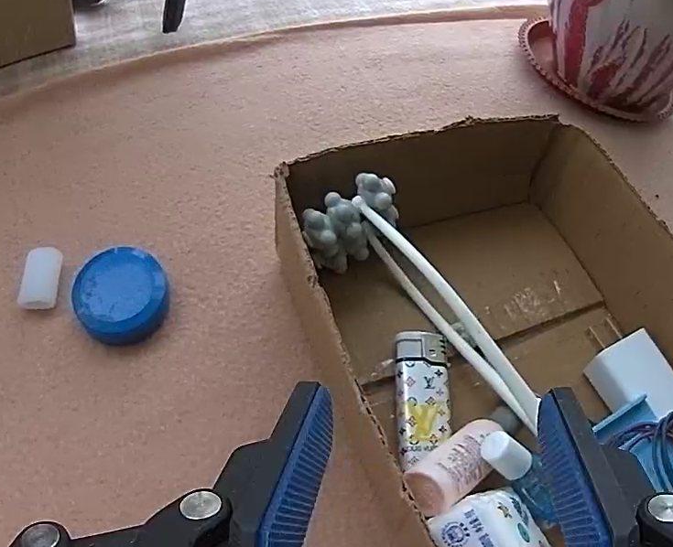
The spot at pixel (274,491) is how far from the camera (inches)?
Estimated at 3.4 in.
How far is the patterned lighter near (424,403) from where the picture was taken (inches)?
The depth is 9.0 in.
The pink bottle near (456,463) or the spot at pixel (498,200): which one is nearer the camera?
Should be the pink bottle near (456,463).
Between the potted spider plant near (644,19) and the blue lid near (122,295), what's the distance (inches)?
About 13.8 in apart.
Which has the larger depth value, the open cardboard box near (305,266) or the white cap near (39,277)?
The white cap, by depth.
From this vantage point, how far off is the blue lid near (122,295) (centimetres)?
Maybe 25.1 cm.
